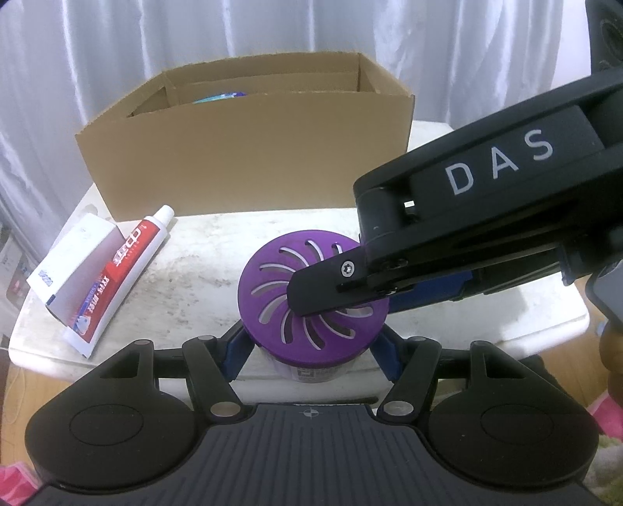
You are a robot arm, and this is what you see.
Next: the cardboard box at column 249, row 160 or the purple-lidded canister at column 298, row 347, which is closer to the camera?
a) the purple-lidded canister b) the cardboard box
a
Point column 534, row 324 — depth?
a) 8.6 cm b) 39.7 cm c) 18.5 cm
c
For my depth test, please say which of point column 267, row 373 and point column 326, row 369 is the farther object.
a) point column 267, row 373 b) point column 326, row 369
a
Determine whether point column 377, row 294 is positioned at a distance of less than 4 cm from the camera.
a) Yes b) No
b
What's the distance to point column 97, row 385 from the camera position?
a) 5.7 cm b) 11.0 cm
a
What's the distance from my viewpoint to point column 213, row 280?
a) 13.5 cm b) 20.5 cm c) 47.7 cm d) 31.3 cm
b
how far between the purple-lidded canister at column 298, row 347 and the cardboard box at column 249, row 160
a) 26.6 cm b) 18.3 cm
b
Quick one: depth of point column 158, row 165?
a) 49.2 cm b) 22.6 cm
b
